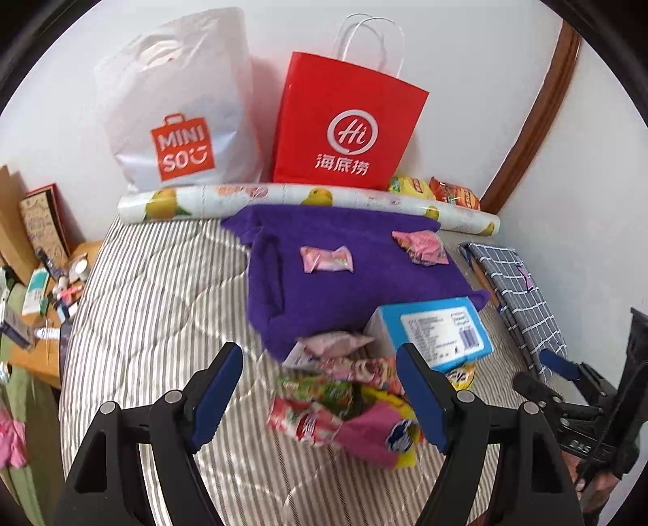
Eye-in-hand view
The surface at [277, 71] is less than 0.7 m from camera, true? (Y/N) Y
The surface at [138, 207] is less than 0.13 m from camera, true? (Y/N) N
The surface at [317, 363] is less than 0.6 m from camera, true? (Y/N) Y
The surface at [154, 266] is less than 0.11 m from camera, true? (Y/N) N
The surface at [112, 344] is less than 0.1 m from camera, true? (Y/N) N
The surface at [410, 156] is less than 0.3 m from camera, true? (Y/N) N
